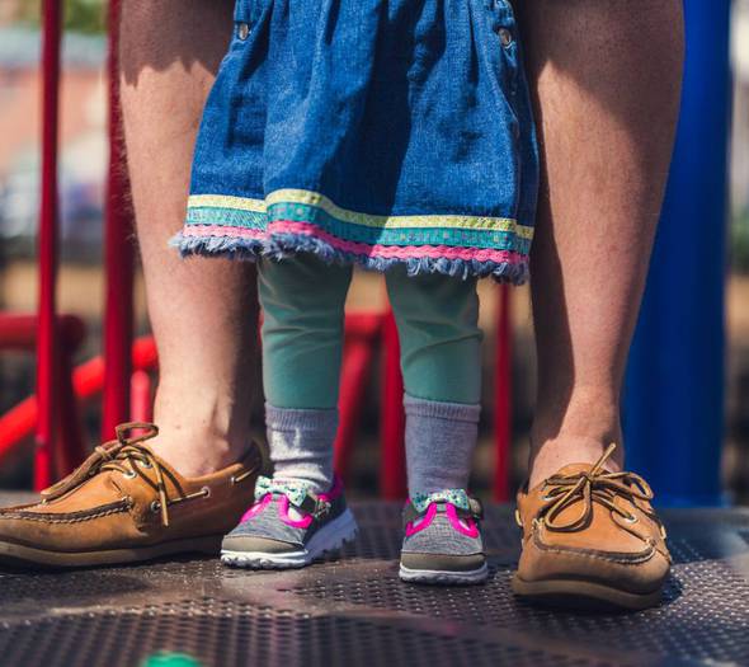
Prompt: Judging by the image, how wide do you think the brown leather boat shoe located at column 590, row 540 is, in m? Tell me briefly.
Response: I'd say 0.11 meters.

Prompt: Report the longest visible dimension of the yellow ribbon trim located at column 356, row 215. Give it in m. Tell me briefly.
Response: Around 0.24 meters, longest side.

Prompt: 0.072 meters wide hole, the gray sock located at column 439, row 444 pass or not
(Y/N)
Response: Y

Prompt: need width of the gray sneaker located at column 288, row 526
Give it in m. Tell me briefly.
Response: Maybe 0.07 meters.

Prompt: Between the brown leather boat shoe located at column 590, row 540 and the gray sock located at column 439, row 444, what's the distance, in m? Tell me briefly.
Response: That's roughly 0.15 meters.

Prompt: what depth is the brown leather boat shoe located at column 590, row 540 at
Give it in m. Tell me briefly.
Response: The brown leather boat shoe located at column 590, row 540 sits about 1.31 meters away.

